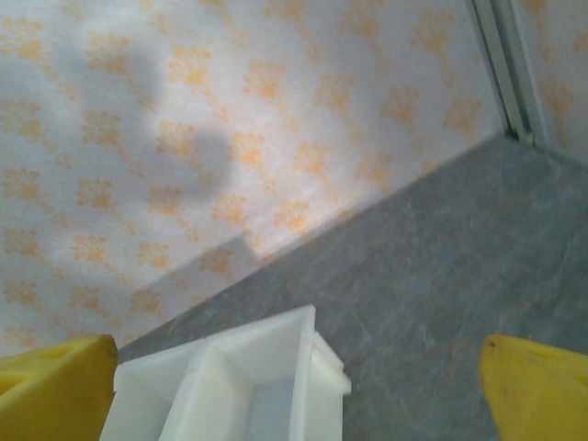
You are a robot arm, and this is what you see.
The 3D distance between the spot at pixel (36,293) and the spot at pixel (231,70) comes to 18.3 in.
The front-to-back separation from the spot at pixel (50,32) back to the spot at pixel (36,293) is 5.9 in.
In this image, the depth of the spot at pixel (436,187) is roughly 18.6 in.
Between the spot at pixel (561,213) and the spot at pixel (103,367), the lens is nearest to the spot at pixel (103,367).
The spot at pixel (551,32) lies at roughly 15.0 in from the camera.
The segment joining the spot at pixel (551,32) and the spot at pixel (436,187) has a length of 8.0 in.
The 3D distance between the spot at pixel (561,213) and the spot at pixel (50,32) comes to 23.0 in.
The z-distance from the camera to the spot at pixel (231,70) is 17.9 in.
